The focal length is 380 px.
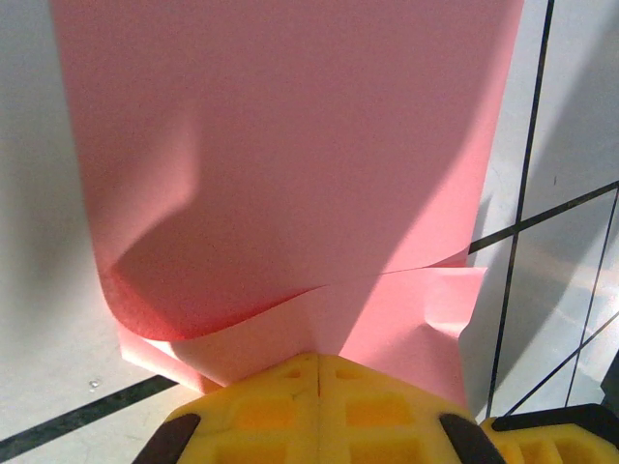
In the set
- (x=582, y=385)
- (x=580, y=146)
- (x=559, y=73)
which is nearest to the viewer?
(x=559, y=73)

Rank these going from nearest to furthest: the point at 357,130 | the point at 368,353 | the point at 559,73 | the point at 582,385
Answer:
the point at 357,130 → the point at 368,353 → the point at 559,73 → the point at 582,385

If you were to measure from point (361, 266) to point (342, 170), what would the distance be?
2.5cm

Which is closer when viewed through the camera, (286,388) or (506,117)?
(286,388)

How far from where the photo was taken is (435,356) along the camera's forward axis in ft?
0.399

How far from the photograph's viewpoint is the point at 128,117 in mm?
56

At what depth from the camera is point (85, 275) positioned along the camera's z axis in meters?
0.059

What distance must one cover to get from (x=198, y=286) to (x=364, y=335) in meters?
0.050

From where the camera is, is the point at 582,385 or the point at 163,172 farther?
the point at 582,385

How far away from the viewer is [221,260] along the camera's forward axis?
0.235ft

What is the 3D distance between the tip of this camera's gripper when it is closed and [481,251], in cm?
7.2

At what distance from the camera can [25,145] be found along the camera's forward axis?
1.98 inches

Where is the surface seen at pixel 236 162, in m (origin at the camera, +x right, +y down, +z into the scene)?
(-0.013, -0.013, 0.068)

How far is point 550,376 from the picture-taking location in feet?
0.679

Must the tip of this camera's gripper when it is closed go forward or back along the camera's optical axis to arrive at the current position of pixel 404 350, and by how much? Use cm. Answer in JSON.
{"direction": "forward", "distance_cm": 1.8}

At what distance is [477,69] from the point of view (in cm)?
10.0

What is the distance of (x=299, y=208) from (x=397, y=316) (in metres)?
0.049

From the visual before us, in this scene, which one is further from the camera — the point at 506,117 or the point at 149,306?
the point at 506,117

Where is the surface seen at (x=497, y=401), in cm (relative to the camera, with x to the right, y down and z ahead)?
(8.6, 7.6, 17.1)

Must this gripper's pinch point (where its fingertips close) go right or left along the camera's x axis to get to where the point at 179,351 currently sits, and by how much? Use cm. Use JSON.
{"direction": "left", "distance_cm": 2.5}

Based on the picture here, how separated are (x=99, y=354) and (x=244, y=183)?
38 mm

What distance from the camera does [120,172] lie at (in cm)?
5.8

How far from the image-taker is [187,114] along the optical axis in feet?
0.201

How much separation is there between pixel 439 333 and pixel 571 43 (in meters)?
0.105

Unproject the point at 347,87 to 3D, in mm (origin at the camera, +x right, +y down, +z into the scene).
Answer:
(8, -30, 78)

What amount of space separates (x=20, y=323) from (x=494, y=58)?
0.398 feet

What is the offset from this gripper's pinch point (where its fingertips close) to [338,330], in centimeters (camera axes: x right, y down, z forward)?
(0.6, -1.0, 0.1)
